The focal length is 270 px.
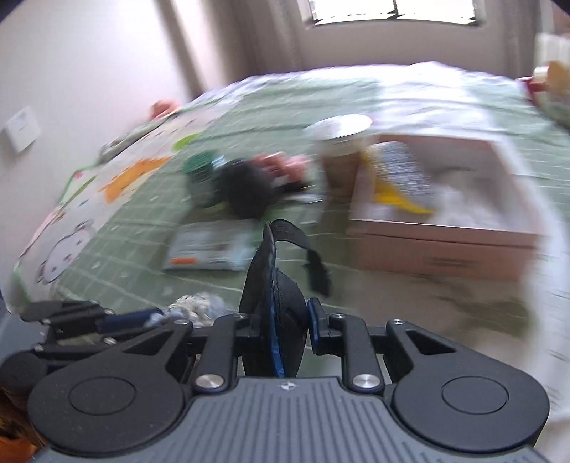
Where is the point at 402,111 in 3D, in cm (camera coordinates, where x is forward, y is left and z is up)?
(55.6, -28.1, 31.8)

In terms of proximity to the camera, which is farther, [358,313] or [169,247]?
[169,247]

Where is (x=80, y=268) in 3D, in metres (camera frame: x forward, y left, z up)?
(0.394, 0.400, -0.053)

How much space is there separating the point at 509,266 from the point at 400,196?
0.14m

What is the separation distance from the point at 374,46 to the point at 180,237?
2.07 metres

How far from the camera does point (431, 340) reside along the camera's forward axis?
73 millimetres

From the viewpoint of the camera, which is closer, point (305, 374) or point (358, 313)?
point (305, 374)

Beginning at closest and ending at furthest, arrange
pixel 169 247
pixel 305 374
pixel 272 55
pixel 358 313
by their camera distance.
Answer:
pixel 305 374 → pixel 358 313 → pixel 169 247 → pixel 272 55

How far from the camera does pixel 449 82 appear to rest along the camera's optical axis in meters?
0.71

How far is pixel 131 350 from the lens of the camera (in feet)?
0.22

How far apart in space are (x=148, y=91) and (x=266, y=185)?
4.549 ft

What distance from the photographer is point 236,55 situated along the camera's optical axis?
1847 mm

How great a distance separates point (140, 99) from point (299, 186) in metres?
1.35

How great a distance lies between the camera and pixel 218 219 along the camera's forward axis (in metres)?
0.40

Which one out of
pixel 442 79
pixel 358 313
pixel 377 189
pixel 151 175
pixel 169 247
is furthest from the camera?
pixel 442 79

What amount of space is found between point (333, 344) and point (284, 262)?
8.63 inches

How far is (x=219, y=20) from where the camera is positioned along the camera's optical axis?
1.54 meters

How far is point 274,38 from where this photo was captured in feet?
5.42

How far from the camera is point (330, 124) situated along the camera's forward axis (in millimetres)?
330

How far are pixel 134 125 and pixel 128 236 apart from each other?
111.7 cm

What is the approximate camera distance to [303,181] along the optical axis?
401 mm

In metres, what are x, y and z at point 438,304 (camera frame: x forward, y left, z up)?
(0.222, -0.144, -0.061)
